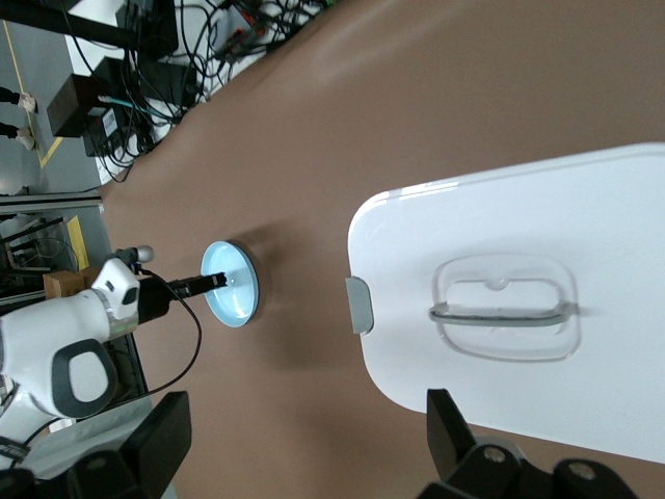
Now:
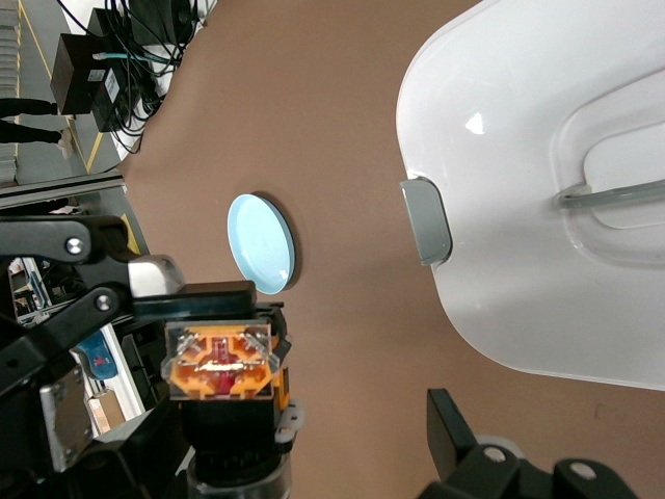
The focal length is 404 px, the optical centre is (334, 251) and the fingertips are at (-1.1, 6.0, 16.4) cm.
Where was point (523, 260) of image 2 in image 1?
[411, 340]
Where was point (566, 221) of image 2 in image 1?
[435, 323]
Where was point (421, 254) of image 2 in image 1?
[354, 325]
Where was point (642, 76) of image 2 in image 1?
[485, 253]
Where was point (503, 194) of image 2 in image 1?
[404, 299]
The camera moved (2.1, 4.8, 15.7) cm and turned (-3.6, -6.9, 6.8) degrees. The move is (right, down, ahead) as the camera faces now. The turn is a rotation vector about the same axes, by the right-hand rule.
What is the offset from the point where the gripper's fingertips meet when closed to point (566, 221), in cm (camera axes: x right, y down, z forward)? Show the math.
Match in image 1: (435, 323)
Lens distortion: small
Corrected for the turn = (435, 323) rotated by (3.6, 6.9, -6.8) degrees = (494, 284)
Disparity in x = 494 - 566 = -72 px
Pixels from centre = 494 - 334 = 160 px
Depth = (focal length * move right - pixels from centre * move ahead) / disparity = (404 * 2.1 - 160 * 15.7) / (-72) = (848.4 - 2512) / (-72) = -1663.6 / (-72) = 23.1 cm
Right of the camera = (x - centre x) * depth / focal length = (566 - 334) * 23.1 / 404 = 13.3 cm
Down from the camera = (y - centre y) * depth / focal length = (221 - 251) * 23.1 / 404 = -1.7 cm
From the fingertips = (right, down, depth) - fingertips = (13.3, -1.7, 23.1) - (-1.1, 6.0, 16.4) = (14.4, -7.7, 6.7) cm
Would closing now pinch that exact spot? no
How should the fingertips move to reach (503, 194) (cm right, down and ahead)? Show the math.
Match in image 1: (404, 299)
Lens distortion: small
Corrected for the turn = (404, 299) rotated by (3.6, 6.9, -6.8) degrees = (459, 263)
Disparity in y = 263 - 194 = 69 px
Pixels from centre = 263 - 251 = 12 px
Depth = (focal length * move down - pixels from centre * move ahead) / disparity = (404 * 4.8 - 12 * 15.7) / 69 = (1939.2 - 188.4) / 69 = 1750.8 / 69 = 25.4 cm
Right of the camera = (x - centre x) * depth / focal length = (503 - 334) * 25.4 / 404 = 10.6 cm
Down from the camera = (y - centre y) * depth / focal length = (194 - 251) * 25.4 / 404 = -3.6 cm
From the fingertips = (right, down, depth) - fingertips = (10.6, -3.6, 25.4) - (-1.1, 6.0, 16.4) = (11.7, -9.6, 9.0) cm
Would closing now pinch that exact spot? no
